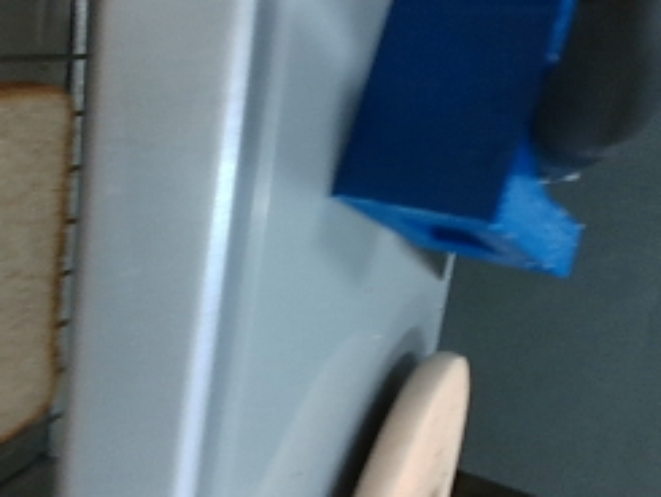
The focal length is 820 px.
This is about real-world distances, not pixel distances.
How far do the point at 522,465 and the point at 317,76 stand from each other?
1.248ft

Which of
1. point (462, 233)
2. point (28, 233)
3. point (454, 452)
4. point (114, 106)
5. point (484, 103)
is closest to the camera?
point (114, 106)

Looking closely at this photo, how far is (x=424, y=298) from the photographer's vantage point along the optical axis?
0.919 ft

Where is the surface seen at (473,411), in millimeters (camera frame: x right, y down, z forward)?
(84, 96, 483)

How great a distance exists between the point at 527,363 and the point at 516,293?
0.041 meters

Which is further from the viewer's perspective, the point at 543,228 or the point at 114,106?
the point at 543,228

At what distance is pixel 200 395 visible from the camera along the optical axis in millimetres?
148

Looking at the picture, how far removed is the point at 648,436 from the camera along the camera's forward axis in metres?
0.442

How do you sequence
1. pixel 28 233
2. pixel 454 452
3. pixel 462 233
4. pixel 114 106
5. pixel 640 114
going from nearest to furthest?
1. pixel 640 114
2. pixel 114 106
3. pixel 462 233
4. pixel 28 233
5. pixel 454 452

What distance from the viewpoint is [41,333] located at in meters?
0.257

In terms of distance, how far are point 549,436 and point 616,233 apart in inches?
4.87

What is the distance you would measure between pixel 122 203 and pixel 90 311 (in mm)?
20

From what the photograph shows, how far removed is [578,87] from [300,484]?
12.6cm

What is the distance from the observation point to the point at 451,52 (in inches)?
6.52

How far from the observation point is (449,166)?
0.158m

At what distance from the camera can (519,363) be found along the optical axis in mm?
464

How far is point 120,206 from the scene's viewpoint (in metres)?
0.138

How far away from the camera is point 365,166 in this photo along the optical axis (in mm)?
169

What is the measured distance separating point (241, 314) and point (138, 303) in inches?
0.72

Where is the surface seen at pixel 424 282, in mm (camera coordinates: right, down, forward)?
(32, 11, 274)

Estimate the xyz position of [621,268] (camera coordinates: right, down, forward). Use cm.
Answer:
(15.3, 1.1, 42.9)

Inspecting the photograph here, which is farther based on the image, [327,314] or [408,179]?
[327,314]

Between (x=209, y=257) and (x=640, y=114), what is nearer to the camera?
(x=640, y=114)
